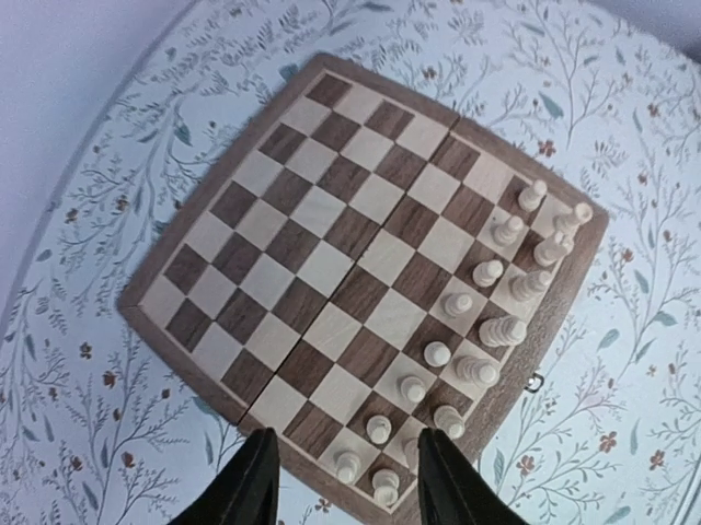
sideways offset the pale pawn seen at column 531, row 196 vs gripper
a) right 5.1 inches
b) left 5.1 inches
a) right 5.1 inches
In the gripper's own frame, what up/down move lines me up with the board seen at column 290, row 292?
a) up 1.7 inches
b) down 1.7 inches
b) down 1.7 inches
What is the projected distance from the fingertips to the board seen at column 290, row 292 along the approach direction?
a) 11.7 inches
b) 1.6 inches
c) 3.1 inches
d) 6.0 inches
d) 6.0 inches
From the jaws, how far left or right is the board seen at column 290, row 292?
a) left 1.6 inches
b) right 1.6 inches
a) left 1.6 inches
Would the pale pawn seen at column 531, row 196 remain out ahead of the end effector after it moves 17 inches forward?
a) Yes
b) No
b) No
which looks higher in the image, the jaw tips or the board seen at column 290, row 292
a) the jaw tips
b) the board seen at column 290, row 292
b) the board seen at column 290, row 292
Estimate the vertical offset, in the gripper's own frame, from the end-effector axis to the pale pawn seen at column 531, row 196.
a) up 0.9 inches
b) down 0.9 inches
a) up 0.9 inches
